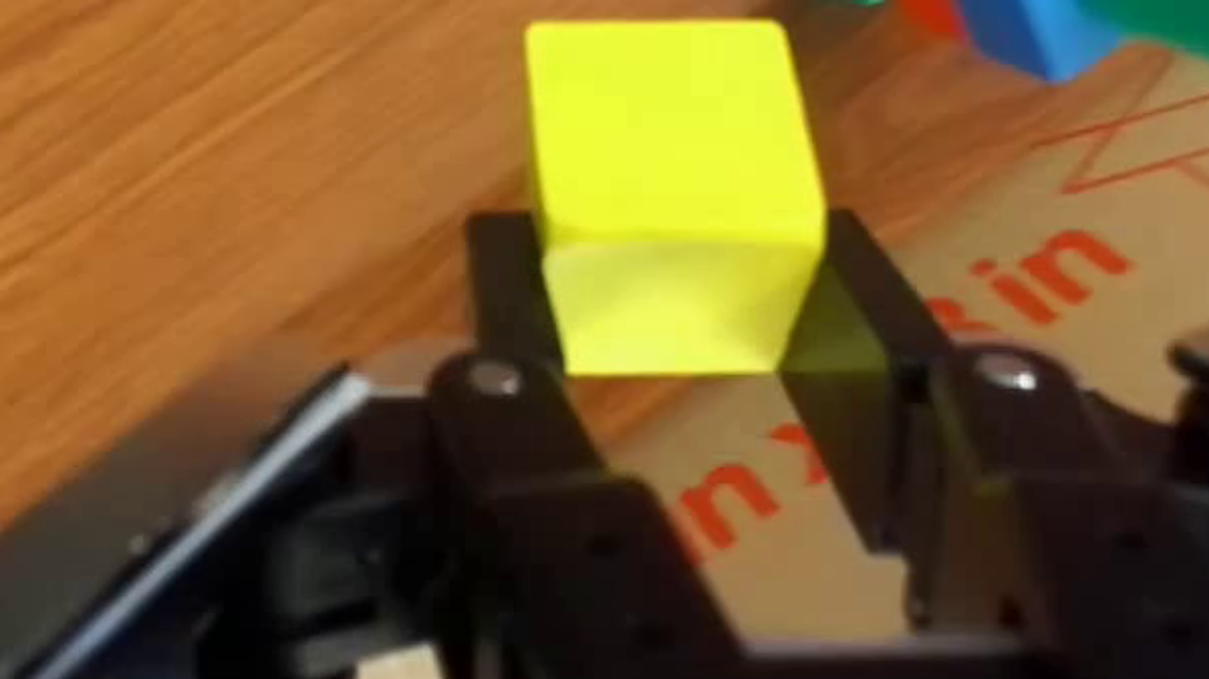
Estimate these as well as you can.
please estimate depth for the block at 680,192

about 6.5 inches

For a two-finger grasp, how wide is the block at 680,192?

about 1.3 inches

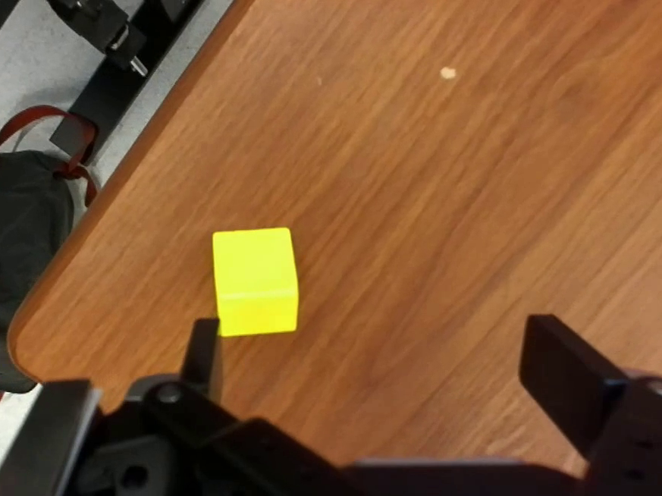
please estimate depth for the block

about 7.7 inches

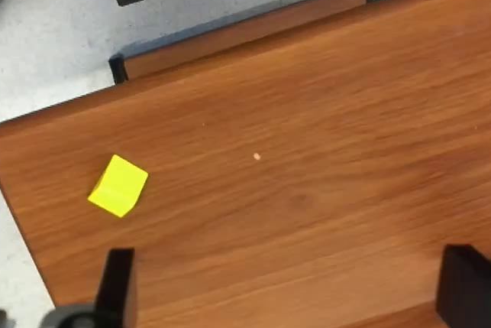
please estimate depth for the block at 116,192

about 16.6 inches

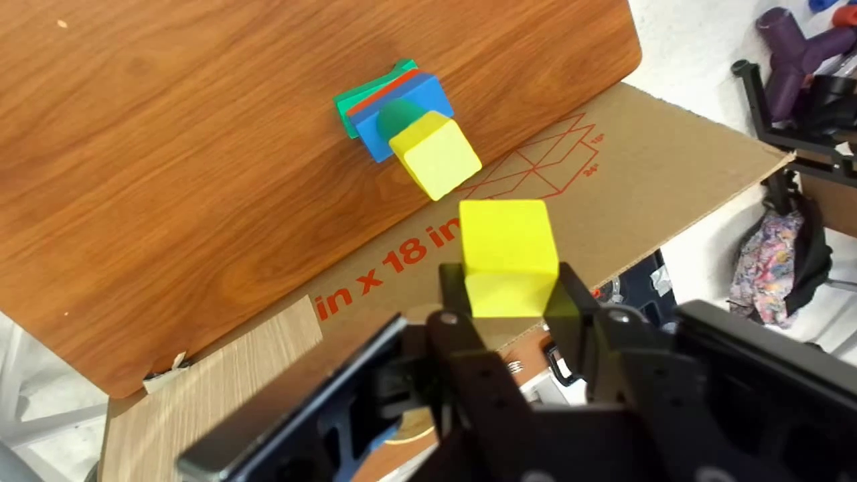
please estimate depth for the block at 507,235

about 6.8 inches

